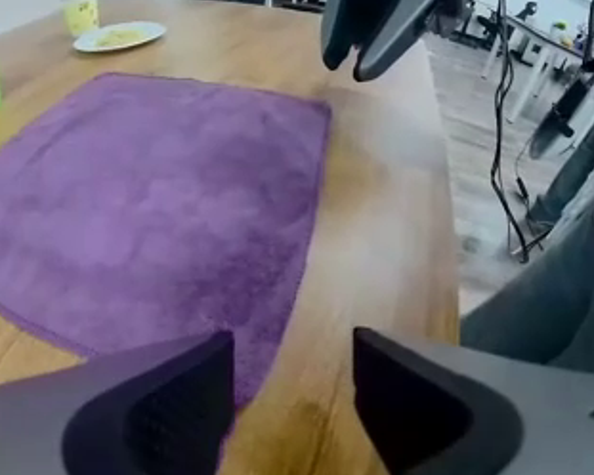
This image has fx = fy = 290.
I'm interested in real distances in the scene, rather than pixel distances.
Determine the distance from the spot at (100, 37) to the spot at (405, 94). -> 19.7 inches
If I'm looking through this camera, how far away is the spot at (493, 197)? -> 54.2 inches
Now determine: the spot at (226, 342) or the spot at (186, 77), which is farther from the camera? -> the spot at (186, 77)
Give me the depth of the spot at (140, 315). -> 5.4 inches
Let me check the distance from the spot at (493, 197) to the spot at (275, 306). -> 64.9 inches
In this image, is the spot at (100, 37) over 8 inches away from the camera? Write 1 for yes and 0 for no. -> 1
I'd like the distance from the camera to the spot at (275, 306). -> 5.9 inches
